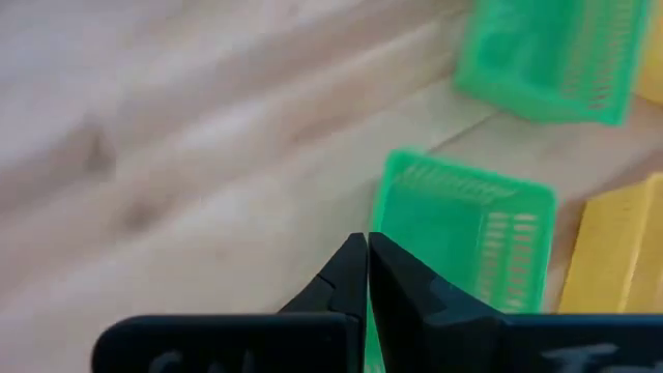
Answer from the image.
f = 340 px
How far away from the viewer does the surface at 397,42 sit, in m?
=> 0.258m
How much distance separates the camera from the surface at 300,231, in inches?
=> 9.4in
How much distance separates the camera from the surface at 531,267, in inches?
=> 8.3in
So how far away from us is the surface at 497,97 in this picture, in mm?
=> 257mm
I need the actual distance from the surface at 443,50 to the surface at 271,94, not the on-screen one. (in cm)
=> 14.0cm
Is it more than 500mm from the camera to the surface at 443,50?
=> nope
